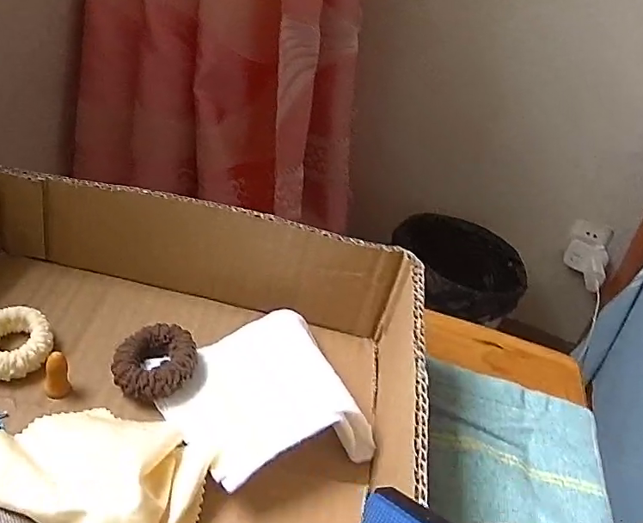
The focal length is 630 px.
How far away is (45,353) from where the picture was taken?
29.5 cm

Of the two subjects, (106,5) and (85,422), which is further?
(106,5)

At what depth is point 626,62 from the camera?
3.450ft

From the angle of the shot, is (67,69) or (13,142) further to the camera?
(67,69)

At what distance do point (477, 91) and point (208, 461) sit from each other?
101.4 cm

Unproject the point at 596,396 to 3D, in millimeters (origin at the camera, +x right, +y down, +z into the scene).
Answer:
(491, 213, 1035)

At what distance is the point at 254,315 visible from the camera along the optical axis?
0.376 metres

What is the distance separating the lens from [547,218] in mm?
1230

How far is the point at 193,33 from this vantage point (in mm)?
737

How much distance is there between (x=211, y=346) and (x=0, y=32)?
1.504 feet

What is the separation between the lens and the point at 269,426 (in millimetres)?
266

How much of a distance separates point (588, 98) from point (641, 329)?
0.420 metres

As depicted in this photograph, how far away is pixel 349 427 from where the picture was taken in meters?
0.277

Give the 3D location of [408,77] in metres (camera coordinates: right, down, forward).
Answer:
(0.168, -0.330, 1.127)

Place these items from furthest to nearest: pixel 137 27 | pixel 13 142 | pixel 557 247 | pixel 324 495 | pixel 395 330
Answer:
1. pixel 557 247
2. pixel 137 27
3. pixel 13 142
4. pixel 395 330
5. pixel 324 495

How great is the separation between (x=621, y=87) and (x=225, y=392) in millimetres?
1066

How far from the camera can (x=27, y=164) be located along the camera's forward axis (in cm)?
71.9
